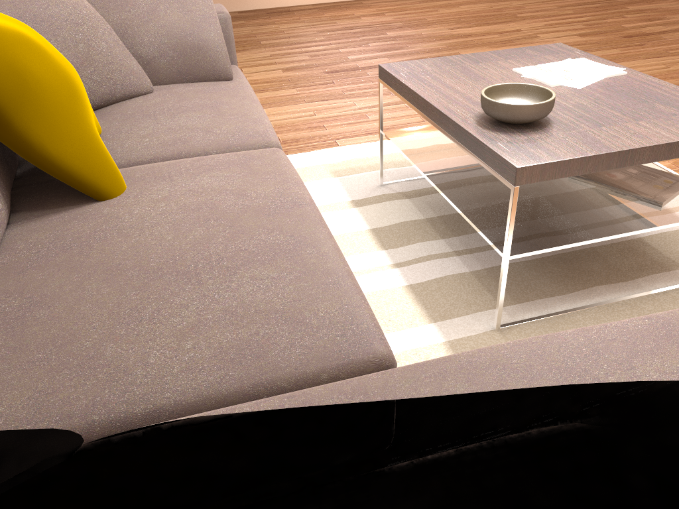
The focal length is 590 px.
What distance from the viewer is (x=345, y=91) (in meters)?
3.98

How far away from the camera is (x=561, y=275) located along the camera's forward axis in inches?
81.2

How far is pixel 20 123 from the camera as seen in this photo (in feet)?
4.28

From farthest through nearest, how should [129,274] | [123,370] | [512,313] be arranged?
[512,313] > [129,274] > [123,370]

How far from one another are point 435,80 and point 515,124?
520mm

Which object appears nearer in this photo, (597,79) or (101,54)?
(101,54)

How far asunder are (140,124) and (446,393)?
1443 millimetres

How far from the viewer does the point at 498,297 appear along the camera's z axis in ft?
5.80

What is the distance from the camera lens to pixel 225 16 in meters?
2.52

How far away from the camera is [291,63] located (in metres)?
4.65

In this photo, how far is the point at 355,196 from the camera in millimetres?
2650

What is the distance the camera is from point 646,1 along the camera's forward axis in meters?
6.17

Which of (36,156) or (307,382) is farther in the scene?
(36,156)

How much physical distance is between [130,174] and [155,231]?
395 millimetres

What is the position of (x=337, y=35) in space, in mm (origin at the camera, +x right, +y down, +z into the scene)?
(-15, -2024, 5432)

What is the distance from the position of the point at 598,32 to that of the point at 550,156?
167 inches

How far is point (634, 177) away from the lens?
6.78ft

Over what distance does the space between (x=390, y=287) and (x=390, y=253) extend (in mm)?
220

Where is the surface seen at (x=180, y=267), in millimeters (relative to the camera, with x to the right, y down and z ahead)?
(-314, 25, 1159)

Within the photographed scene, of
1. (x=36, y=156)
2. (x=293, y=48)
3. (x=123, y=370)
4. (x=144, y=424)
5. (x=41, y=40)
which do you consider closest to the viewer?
(x=144, y=424)

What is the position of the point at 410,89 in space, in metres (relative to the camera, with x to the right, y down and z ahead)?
(0.26, -0.60, 2.14)

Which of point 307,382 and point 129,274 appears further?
point 129,274

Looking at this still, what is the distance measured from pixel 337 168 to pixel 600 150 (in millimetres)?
1511
